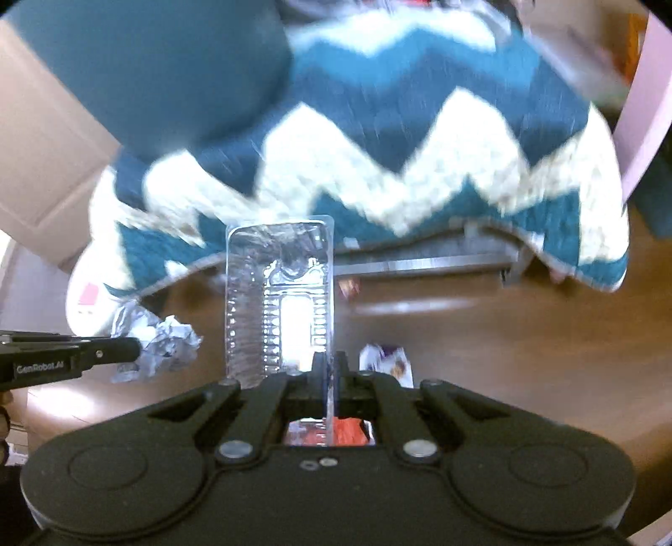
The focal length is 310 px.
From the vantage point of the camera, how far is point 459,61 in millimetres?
253

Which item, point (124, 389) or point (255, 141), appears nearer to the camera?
point (255, 141)

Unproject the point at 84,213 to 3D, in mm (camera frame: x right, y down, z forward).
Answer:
(-863, -249, 812)

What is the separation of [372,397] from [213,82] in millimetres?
275

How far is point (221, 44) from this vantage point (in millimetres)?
191

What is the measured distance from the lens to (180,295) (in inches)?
28.62

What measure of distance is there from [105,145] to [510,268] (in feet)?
3.408

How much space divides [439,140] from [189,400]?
26.2 centimetres

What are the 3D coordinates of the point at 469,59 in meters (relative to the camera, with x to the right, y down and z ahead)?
(0.152, -0.249, 0.252)

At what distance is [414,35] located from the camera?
0.300 meters

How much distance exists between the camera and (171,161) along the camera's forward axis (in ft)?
0.941

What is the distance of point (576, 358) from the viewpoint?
0.444m

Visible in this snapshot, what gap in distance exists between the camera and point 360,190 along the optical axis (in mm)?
299

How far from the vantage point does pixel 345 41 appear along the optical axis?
0.325 meters

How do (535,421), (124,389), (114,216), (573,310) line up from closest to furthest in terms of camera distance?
(535,421) < (114,216) < (573,310) < (124,389)

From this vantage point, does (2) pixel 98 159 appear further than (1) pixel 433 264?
Yes

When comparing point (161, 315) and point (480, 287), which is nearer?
point (480, 287)

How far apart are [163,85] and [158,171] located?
10.8 centimetres

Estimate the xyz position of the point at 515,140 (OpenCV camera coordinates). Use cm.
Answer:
(16.5, -13.0, 22.3)

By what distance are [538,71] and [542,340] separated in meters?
0.456

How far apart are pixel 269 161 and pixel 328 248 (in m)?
0.165

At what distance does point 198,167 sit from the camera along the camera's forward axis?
0.280 m

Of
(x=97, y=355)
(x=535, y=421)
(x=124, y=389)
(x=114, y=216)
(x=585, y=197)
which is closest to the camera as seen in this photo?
(x=535, y=421)
